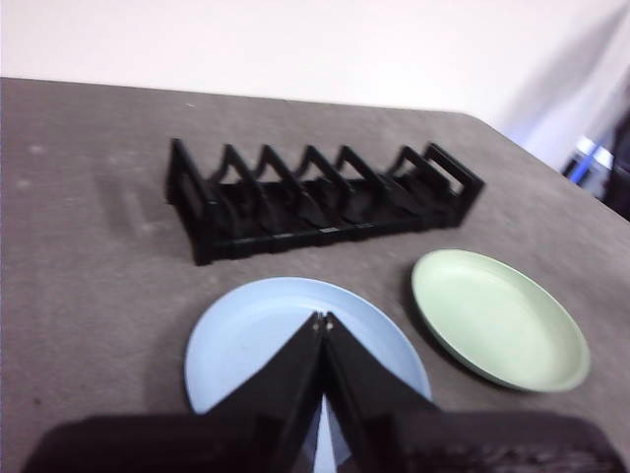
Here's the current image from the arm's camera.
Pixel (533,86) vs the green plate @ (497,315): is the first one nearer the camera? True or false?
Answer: False
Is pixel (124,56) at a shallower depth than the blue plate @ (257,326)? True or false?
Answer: False
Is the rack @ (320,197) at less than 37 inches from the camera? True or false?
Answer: True
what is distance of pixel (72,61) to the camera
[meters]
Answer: 0.655 meters
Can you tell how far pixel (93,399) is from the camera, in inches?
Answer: 12.4 inches
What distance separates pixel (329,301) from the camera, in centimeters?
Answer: 43.8 centimeters
